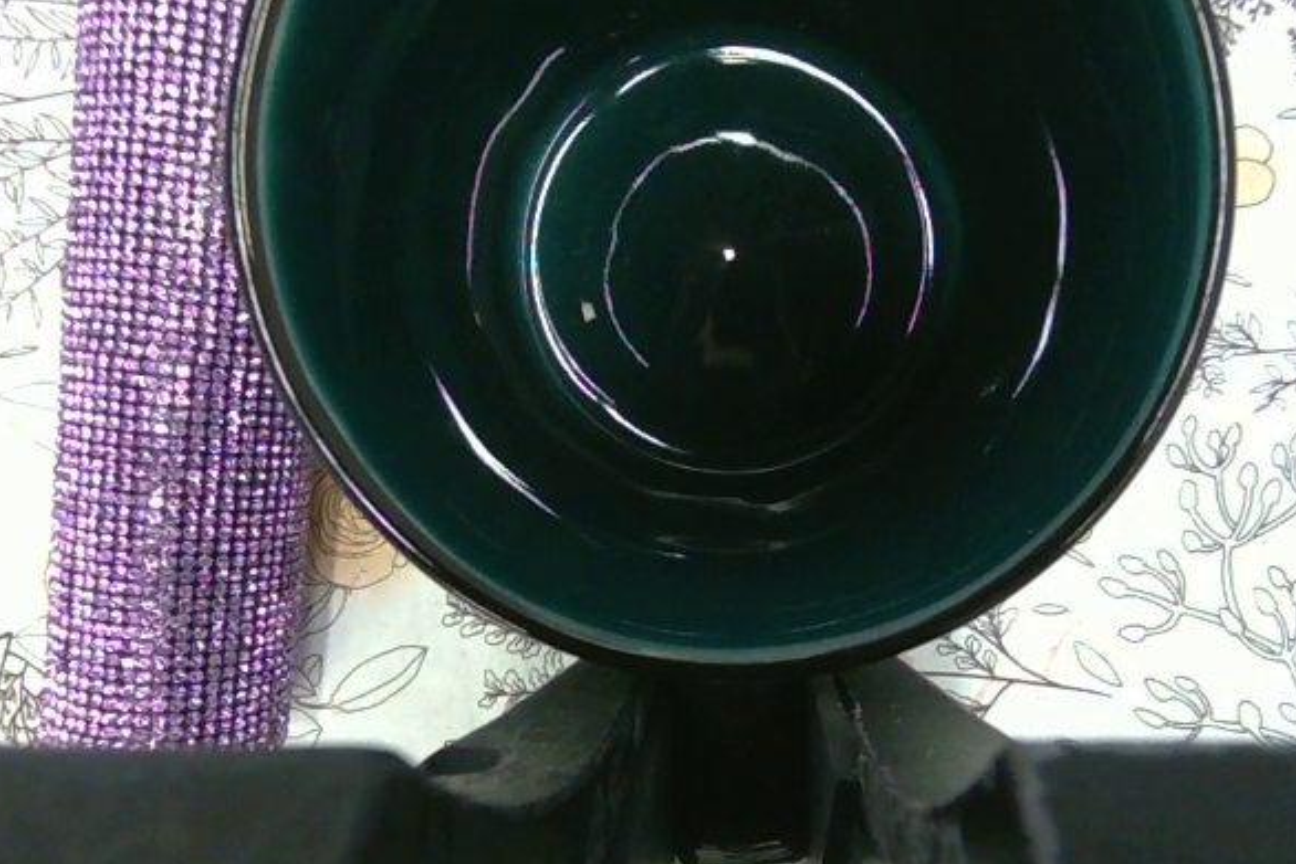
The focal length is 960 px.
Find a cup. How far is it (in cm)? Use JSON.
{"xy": [735, 213], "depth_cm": 13.1}
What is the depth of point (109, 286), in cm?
14.4
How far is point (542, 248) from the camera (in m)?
0.129
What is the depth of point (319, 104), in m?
0.095
